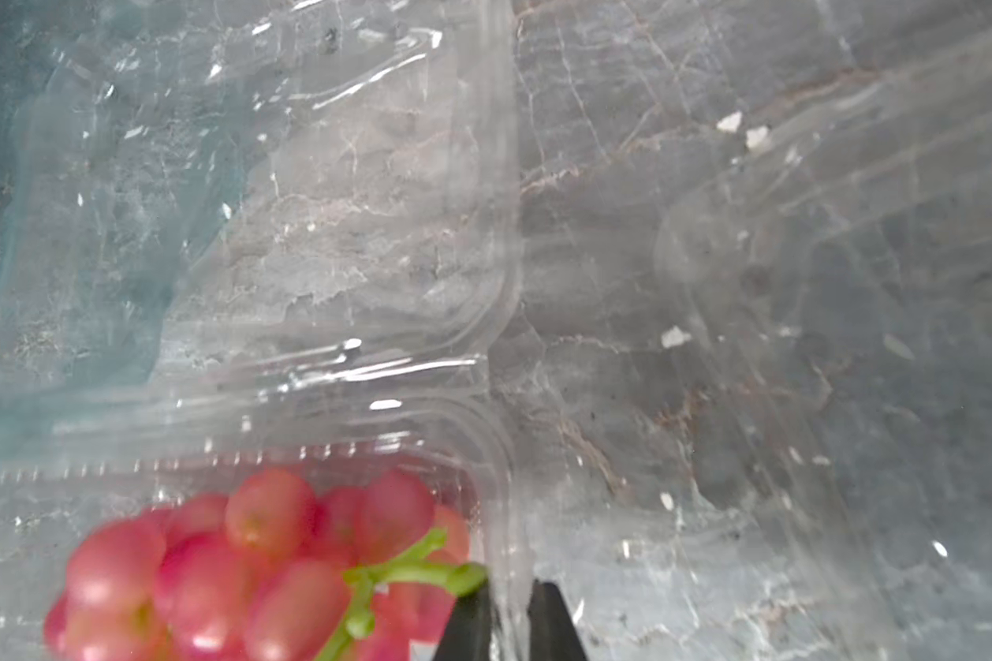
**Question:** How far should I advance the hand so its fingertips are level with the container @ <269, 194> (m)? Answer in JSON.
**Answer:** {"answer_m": 0.11}

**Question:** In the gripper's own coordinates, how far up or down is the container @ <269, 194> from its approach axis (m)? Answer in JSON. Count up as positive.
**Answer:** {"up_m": 0.04}

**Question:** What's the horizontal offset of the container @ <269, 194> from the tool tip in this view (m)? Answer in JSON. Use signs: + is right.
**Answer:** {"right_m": -0.08}

